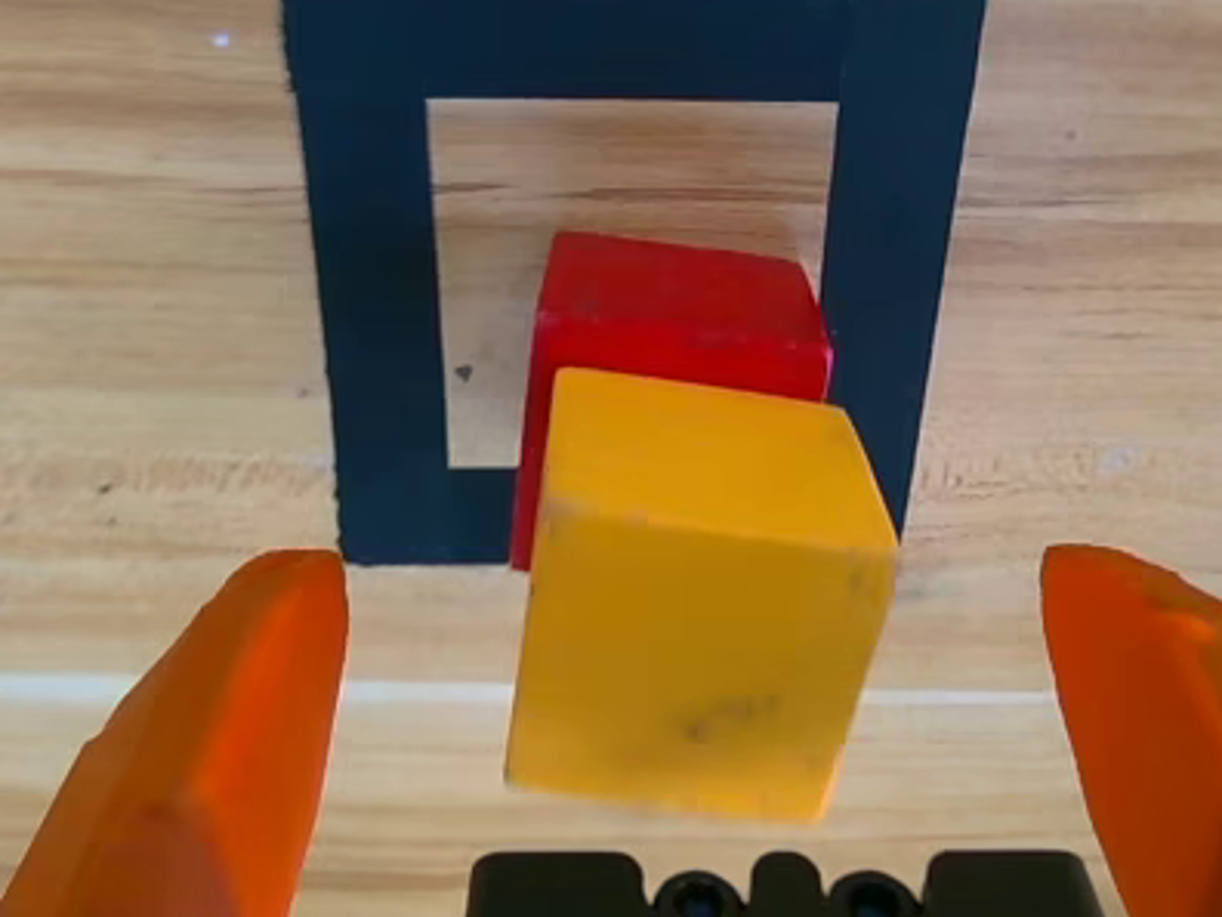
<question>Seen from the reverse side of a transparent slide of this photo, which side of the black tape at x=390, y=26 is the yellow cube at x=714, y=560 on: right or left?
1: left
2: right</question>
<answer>1: left</answer>
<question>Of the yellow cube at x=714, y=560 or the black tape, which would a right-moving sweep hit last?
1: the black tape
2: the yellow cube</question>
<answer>2: the yellow cube</answer>
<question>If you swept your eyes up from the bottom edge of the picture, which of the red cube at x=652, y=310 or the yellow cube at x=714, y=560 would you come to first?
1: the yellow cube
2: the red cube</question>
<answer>1: the yellow cube</answer>
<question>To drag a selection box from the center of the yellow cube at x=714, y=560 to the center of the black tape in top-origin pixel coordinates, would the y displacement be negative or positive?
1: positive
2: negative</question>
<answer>2: negative</answer>
